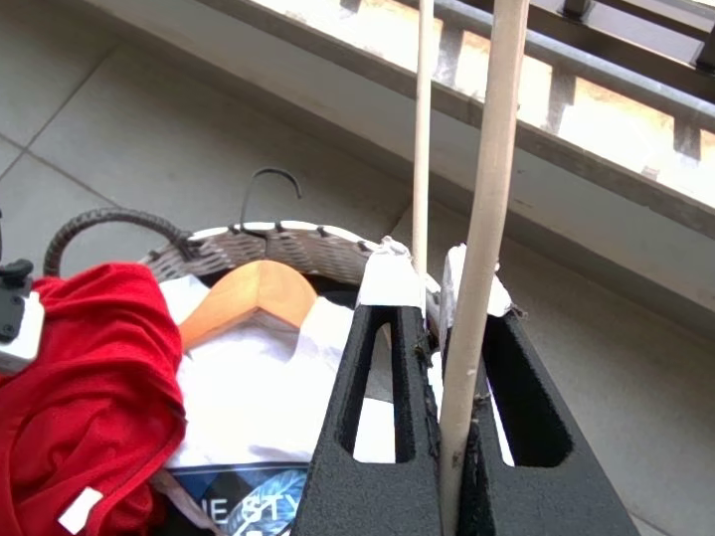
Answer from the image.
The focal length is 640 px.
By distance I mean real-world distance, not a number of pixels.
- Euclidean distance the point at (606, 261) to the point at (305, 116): 0.447 metres
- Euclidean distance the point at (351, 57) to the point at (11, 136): 0.661 metres
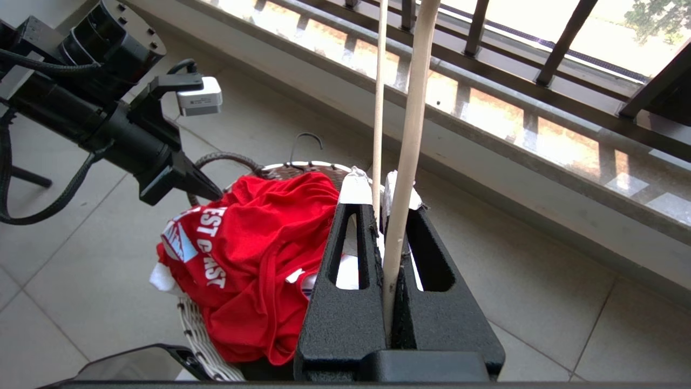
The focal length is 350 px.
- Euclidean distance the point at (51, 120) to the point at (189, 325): 0.330 metres
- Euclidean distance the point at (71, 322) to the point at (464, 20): 1.107 metres
